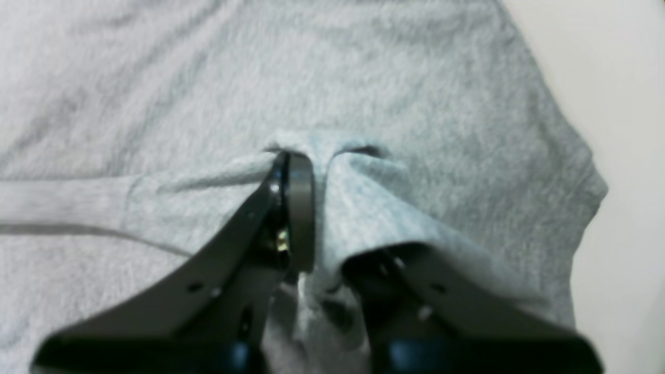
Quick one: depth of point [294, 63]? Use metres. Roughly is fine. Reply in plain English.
The depth is 0.21 m.

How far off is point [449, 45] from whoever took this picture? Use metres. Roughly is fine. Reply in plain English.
0.21 m, roughly.

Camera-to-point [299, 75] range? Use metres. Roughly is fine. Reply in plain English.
0.21 m.

